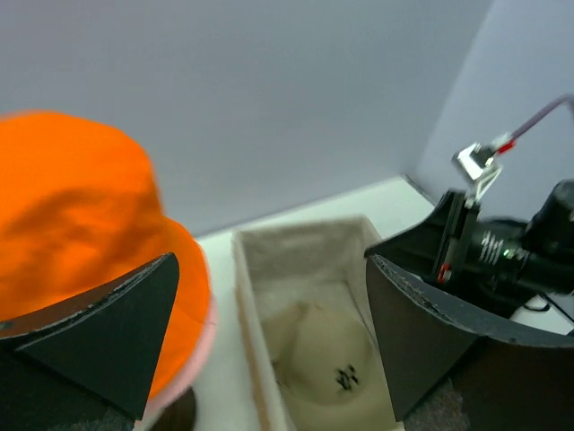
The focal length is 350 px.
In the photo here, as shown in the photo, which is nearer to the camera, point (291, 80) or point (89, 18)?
point (89, 18)

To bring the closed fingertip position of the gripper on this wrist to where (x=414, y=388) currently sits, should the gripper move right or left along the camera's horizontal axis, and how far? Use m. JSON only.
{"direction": "right", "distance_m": 0.040}

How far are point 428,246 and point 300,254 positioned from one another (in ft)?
1.053

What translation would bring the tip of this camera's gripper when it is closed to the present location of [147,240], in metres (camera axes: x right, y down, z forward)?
(-0.088, -0.003, 0.088)

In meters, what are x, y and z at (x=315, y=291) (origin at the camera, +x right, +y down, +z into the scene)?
(0.062, 0.149, 0.732)

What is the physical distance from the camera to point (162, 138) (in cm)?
59.5

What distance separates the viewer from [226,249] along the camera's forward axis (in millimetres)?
793

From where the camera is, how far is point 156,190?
0.807 ft

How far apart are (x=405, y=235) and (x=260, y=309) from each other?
1.246 ft

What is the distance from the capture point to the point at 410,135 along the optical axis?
0.940 metres

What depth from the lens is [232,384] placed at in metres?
0.591

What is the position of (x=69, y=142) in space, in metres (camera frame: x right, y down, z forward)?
(-0.133, -0.048, 0.215)

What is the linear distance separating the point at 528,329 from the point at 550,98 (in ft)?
2.827

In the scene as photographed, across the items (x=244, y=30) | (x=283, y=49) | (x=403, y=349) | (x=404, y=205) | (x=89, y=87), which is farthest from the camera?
(x=404, y=205)

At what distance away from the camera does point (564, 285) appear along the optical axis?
33.9cm

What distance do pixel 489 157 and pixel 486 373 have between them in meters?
0.374

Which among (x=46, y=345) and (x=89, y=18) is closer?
(x=46, y=345)

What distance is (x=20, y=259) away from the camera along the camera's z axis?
17.5cm

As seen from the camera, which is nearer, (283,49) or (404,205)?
(283,49)

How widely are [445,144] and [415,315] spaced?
993 mm

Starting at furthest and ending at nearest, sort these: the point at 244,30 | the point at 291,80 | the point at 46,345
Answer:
the point at 291,80
the point at 244,30
the point at 46,345

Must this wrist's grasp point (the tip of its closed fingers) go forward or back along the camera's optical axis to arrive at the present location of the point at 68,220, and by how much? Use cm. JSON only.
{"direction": "forward", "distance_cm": 4.5}

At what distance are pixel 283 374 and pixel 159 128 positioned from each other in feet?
1.474

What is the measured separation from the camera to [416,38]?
2.361ft

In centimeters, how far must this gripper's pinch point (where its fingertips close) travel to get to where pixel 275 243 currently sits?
48.8

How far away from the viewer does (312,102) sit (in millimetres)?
702

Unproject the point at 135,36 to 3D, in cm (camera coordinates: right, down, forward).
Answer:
(-20.2, -24.7, 47.1)
